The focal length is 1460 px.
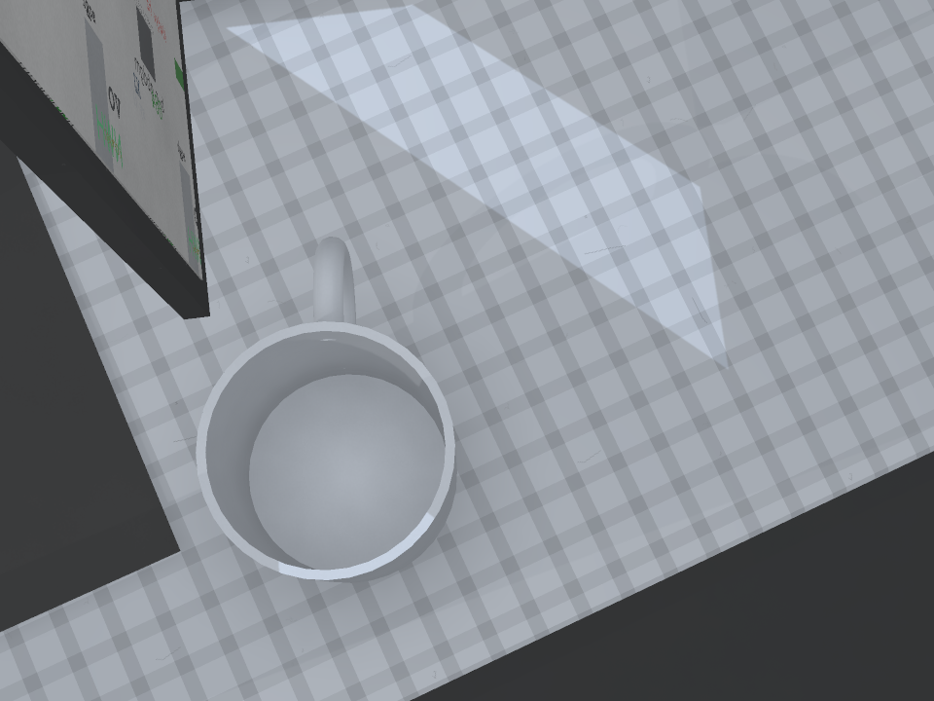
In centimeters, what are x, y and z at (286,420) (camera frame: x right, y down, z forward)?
(-6.7, 2.6, 54.1)

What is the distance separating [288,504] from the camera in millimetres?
535

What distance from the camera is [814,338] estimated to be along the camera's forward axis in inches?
21.65

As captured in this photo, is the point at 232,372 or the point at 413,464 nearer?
the point at 232,372

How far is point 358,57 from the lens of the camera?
56.8cm

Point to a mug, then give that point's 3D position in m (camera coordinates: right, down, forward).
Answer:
[328,444], at (-0.051, 0.035, 0.539)

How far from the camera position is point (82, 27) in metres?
0.310

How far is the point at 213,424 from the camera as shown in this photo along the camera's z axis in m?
0.456

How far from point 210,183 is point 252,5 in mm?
74

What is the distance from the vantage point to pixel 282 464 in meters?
0.538

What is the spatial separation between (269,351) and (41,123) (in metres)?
0.199

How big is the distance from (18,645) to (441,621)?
0.154 m

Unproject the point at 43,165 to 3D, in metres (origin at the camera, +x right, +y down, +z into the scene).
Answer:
(-0.083, -0.036, 0.285)

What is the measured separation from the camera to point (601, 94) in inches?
22.27

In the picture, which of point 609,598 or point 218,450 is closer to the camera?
point 218,450

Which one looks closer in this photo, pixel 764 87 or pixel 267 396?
pixel 267 396

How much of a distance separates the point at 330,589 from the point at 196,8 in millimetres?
232

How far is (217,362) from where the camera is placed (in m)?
0.548
